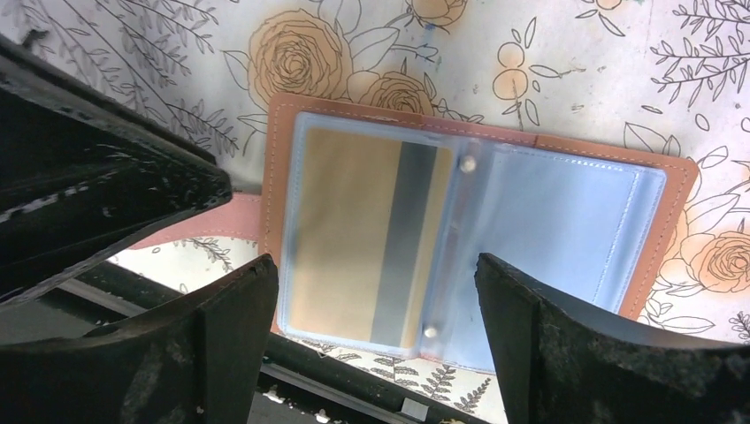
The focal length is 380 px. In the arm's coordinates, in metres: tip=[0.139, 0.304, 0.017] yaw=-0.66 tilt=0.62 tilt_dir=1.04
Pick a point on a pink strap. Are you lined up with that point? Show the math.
Pink strap: at (233, 220)
Going straight down, the gripper lands at: (377, 259)
Offset right in the picture ≈ -0.062 m
Offset up in the picture ≈ 0.014 m
Picture right, in the arm's axes = (cos(yaw), sin(yaw)) = (cos(-0.66), sin(-0.66)) = (0.790, -0.613)
Picture up, in the arm's axes = (-sin(yaw), cos(yaw)) = (0.613, 0.790)
Move = offset right × picture right + offset up × picture up = -0.062 × (0.790, -0.613) + 0.014 × (0.613, 0.790) = (-0.040, 0.049) m
Target = tip + move = (0.139, 0.304) + (-0.040, 0.049) = (0.099, 0.353) m
Distance to move = √((-0.040)² + 0.049²) = 0.063 m
Lined up (within 0.02 m)? 0.063 ≥ 0.02, so no
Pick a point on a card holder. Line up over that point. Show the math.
Card holder: at (409, 199)
Going straight down, the gripper lands at: (377, 259)
Offset right in the picture ≈ 0.012 m
Offset up in the picture ≈ 0.025 m
Picture right, in the arm's axes = (cos(yaw), sin(yaw)) = (cos(-0.66), sin(-0.66)) = (0.790, -0.613)
Picture up, in the arm's axes = (-sin(yaw), cos(yaw)) = (0.613, 0.790)
Move = offset right × picture right + offset up × picture up = 0.012 × (0.790, -0.613) + 0.025 × (0.613, 0.790) = (0.025, 0.012) m
Target = tip + move = (0.139, 0.304) + (0.025, 0.012) = (0.164, 0.316) m
Distance to move = √(0.025² + 0.012²) = 0.028 m
Lined up before moving (within 0.02 m)? 0.028 ≥ 0.02, so no
